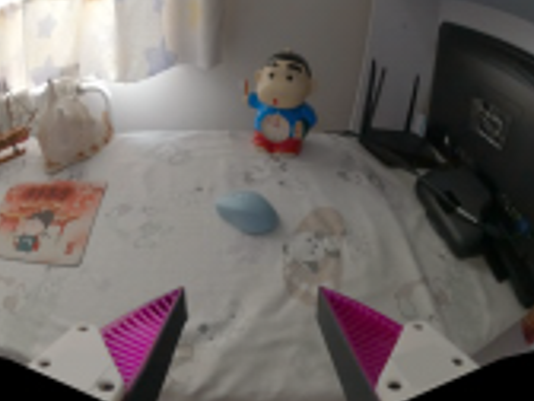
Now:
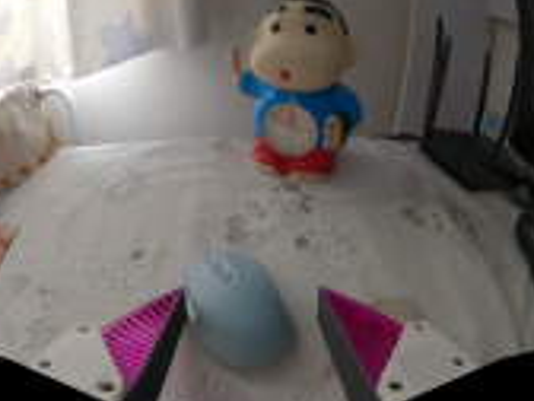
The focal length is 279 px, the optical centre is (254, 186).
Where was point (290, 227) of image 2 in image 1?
[276, 177]
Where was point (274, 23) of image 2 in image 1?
[270, 72]
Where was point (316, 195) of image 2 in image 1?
[289, 163]
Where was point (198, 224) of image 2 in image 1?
[228, 175]
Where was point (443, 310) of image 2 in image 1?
[354, 217]
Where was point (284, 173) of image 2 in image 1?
[271, 151]
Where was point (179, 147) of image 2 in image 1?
[206, 136]
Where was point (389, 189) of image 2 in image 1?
[331, 162]
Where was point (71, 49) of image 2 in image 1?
[119, 60]
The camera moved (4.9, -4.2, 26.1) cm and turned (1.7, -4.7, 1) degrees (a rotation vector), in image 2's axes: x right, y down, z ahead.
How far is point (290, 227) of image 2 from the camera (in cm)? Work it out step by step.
Match in image 1: (276, 177)
Lens distortion: small
Corrected for the turn = (276, 177) rotated by (-1.7, 4.7, -1) degrees = (299, 185)
Shift in y = 185 − 227 = -42 px
Pixels from centre = 185 − 186 = -1 px
Depth = (focal length × move down − pixels from centre × move ahead) ÷ shift = (279 × (-4.2) − (-1) × 26.1) ÷ (-42) = (-1171.8 − (-26.1)) ÷ (-42) = -1145.7 ÷ (-42) = 27.3 cm
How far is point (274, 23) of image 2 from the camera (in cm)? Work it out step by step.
Match in image 1: (270, 72)
Lens distortion: too large to triangulate
Depth by eye ≈ 24.2 cm
